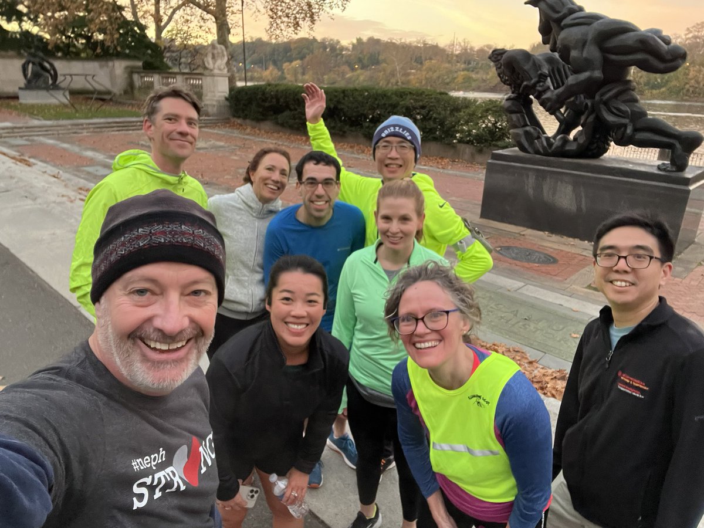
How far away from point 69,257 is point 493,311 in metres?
5.20

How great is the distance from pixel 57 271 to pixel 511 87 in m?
8.01

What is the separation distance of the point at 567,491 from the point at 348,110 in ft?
57.8

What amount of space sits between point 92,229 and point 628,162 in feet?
27.9

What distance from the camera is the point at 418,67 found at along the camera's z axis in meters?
44.9

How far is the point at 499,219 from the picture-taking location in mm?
9055

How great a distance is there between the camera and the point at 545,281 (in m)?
6.14

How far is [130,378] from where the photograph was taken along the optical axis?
3.69 feet

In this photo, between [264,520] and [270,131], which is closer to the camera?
[264,520]

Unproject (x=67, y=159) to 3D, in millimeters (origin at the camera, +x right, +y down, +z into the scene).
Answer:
(-7852, -2887, 13258)

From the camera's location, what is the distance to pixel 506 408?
160 centimetres

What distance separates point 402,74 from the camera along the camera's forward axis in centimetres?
4381

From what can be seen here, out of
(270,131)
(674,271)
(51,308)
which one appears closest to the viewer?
(51,308)

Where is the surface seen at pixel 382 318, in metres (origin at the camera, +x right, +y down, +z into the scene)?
(0.15, 0.26, 2.29)

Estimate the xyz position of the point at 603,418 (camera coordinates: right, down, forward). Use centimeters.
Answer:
(94, 58, 180)

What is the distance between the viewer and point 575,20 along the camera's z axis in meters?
7.50

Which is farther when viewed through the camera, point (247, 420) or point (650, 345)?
point (247, 420)

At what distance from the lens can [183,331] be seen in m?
1.18

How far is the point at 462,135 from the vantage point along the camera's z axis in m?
15.2

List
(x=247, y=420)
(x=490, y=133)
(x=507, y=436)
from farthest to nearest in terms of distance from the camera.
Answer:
(x=490, y=133)
(x=247, y=420)
(x=507, y=436)

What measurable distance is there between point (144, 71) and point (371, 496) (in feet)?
115

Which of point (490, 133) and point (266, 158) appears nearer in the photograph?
point (266, 158)

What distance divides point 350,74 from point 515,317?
4782cm
